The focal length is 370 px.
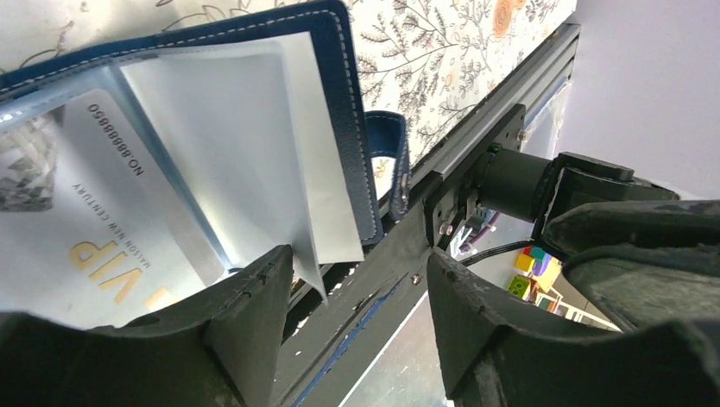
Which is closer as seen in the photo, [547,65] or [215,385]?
[215,385]

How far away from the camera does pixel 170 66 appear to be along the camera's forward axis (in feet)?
0.37

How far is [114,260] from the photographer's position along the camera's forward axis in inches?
4.81

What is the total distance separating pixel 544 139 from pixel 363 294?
42.8 centimetres

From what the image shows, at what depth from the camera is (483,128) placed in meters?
0.36

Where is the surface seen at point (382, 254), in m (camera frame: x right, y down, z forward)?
(0.017, 0.040, 0.288)

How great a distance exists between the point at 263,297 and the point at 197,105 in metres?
0.06

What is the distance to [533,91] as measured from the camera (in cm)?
44.9

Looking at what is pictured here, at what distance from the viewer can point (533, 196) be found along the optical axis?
32.8 centimetres

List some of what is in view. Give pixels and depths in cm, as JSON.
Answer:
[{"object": "whitish card", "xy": [99, 222], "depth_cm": 11.5}]

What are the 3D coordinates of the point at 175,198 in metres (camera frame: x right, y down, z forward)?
(-0.065, -0.002, 0.132)

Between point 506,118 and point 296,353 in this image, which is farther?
point 506,118

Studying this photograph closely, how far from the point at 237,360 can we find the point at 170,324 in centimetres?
2.1

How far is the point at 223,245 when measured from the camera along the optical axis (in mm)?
154

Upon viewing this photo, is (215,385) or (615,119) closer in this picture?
(215,385)

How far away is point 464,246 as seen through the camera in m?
0.42

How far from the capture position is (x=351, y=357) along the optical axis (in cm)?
30.2

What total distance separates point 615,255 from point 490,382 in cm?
4.0
